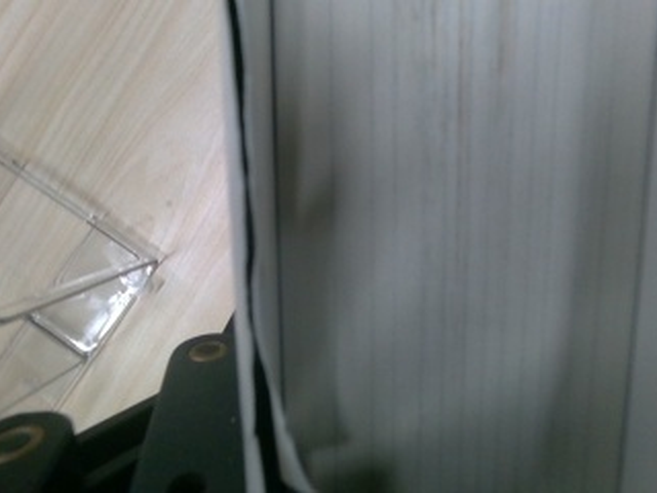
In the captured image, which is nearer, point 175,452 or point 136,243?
point 175,452

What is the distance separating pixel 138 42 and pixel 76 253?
0.134m

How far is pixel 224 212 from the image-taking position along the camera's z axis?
0.279 metres

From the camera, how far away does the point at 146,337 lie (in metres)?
0.292

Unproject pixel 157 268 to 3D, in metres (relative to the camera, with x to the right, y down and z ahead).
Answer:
(-0.107, 0.014, 0.285)

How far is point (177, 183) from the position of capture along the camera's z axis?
0.910 ft

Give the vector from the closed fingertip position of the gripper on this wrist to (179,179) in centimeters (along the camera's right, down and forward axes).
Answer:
(-10.6, -4.8, 16.4)

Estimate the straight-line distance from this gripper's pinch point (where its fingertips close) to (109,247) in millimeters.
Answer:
229

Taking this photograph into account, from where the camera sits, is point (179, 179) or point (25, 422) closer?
point (25, 422)

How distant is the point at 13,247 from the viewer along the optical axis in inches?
11.26

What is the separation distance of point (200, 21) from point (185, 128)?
0.203 ft

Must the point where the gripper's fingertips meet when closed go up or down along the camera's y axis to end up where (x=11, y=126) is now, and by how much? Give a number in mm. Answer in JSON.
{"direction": "up", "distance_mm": 80}

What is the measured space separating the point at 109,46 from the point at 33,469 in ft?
0.895

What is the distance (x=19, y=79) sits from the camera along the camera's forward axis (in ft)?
0.890

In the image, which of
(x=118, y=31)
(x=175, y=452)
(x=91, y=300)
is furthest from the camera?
(x=91, y=300)

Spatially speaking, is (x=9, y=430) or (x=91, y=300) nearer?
(x=9, y=430)

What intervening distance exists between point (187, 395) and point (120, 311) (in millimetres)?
250

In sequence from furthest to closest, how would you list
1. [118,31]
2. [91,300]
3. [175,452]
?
[91,300]
[118,31]
[175,452]

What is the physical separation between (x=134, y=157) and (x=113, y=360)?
0.430 ft

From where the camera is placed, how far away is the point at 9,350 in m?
0.294

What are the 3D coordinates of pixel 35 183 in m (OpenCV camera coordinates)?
(-0.178, -0.038, 0.280)

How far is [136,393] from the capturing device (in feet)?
0.975

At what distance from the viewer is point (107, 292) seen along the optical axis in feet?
0.946

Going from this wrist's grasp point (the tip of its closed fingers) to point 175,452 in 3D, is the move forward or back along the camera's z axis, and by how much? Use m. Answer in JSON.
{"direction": "back", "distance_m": 0.056}

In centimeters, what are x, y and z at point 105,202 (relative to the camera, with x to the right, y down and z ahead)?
(-13.7, -2.7, 28.0)

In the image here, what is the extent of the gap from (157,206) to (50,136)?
0.075 meters

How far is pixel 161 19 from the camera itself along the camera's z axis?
0.264 meters
